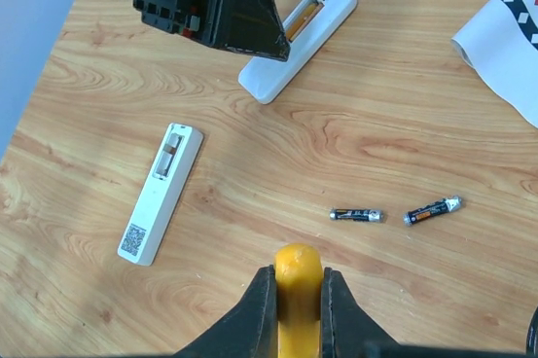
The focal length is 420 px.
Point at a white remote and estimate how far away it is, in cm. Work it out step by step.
Position in the image: (162, 189)
Edge pixels: (132, 262), (188, 126)
Size in pixels = √((188 − 132)² + (262 − 126)²) = 147 px
Real size ≈ 14.8 cm
Depth = focal length × real size ÷ size in pixels = 420 × 14.8 ÷ 147 = 42.3 cm
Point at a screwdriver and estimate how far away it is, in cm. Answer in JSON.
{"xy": [300, 274], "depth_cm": 12.7}
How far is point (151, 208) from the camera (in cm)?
42.0
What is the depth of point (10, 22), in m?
0.61
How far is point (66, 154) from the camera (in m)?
0.55
